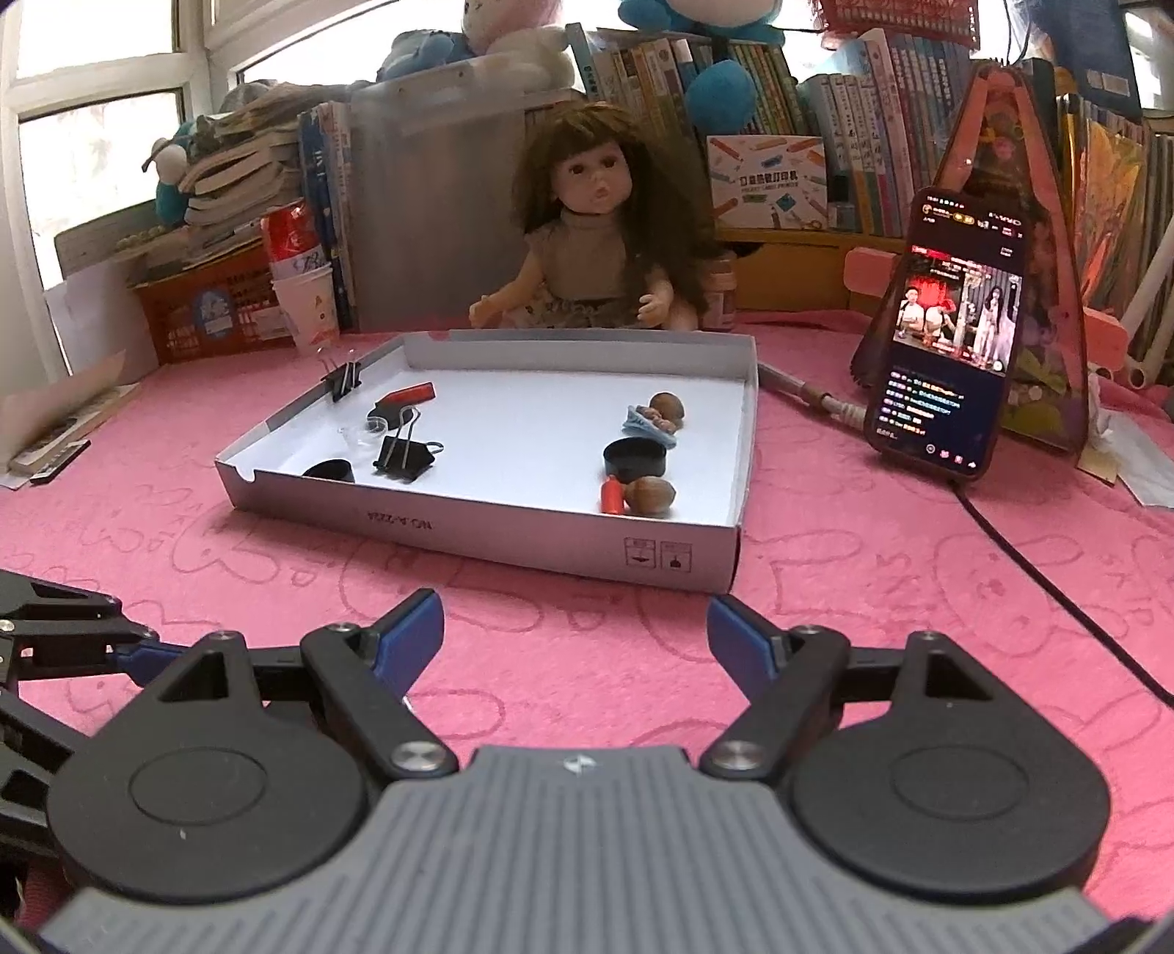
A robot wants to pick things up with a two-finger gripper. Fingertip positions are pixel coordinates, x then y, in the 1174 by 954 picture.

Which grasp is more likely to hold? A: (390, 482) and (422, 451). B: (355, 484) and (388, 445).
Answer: A

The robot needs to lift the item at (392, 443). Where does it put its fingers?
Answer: [[365, 460], [452, 468]]

